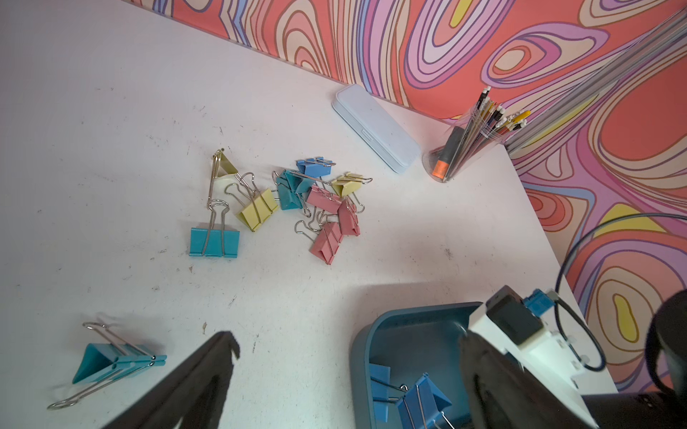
Must the end effector translate rightward to align with the teal binder clip located at x=113, y=361? Answer yes or no.
No
How far does the camera sit from the teal binder clip located at x=113, y=361, in m? Digits only.
0.185
Which direction along the image's vertical axis must the gripper shift to point at the teal binder clip located at x=113, y=361?
down
